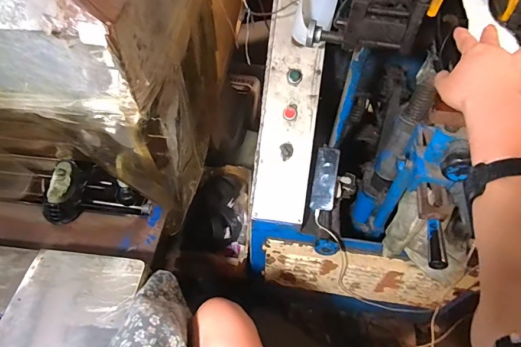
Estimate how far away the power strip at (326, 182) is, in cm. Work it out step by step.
Edges: (329, 147), (321, 210)
Physical size: about 16.4 cm
Size in the image = sqrt((329 - 321)^2 + (210 - 147)^2) = 64 px
Focal length: about 360 px
Depth = focal length * physical size / size in the image = 360 * 16.4 / 64 = 92.2 cm
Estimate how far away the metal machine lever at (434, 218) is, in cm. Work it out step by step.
Edges: (432, 184), (437, 270)
Physical size: about 13.7 cm
Size in the image = sqrt((437 - 432)^2 + (270 - 184)^2) = 86 px
Depth = focal length * physical size / size in the image = 360 * 13.7 / 86 = 57.3 cm
